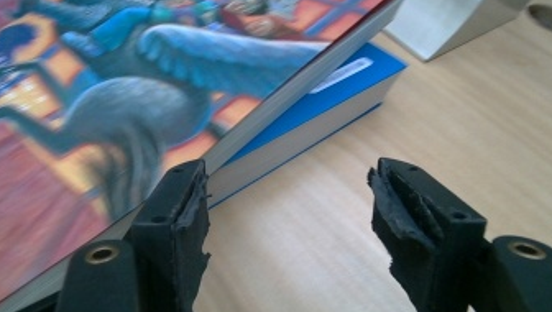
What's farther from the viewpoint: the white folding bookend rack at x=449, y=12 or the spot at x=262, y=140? white folding bookend rack at x=449, y=12
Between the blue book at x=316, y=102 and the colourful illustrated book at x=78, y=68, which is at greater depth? blue book
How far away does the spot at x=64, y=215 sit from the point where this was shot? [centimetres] 10.5
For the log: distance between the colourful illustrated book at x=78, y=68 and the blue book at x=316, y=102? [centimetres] 10.8
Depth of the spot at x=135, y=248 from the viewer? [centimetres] 6.8
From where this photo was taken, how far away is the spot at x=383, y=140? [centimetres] 21.5
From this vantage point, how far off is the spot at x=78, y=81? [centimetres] 14.2
